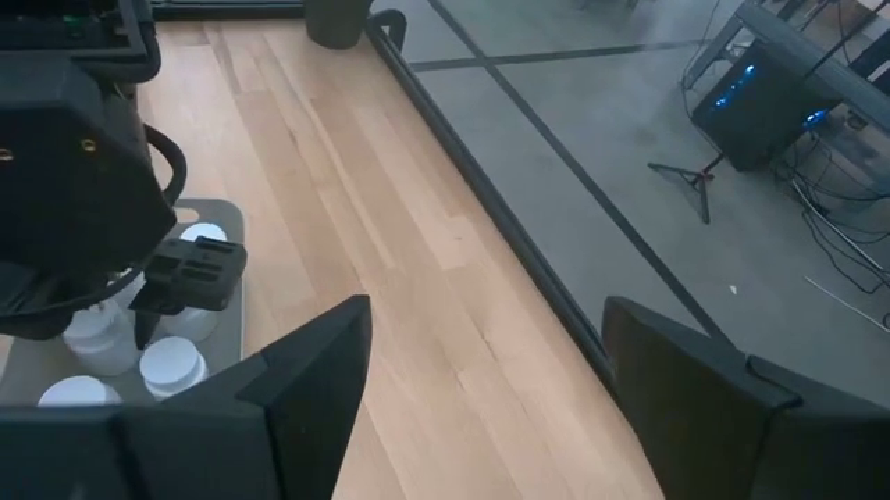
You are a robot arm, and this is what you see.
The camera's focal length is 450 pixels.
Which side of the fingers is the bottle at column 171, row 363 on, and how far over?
From here, 20.7 cm to the left.
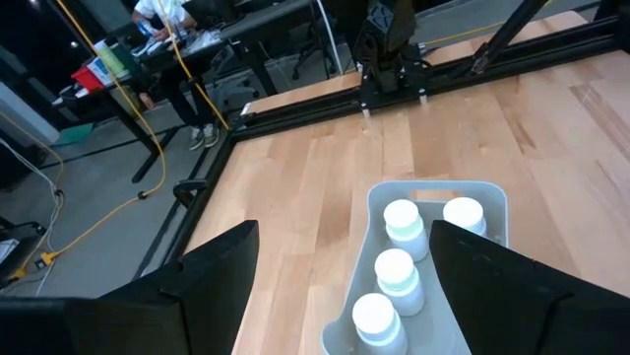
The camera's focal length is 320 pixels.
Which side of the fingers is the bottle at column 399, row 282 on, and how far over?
From here, 6.4 cm to the right.
